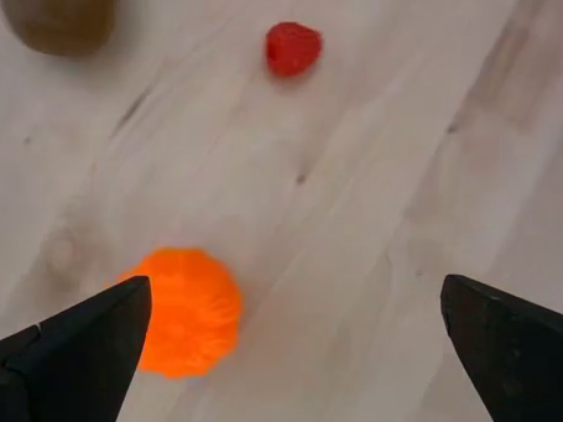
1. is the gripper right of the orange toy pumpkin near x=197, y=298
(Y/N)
Y
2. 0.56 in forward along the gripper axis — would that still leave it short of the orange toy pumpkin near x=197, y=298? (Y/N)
Y
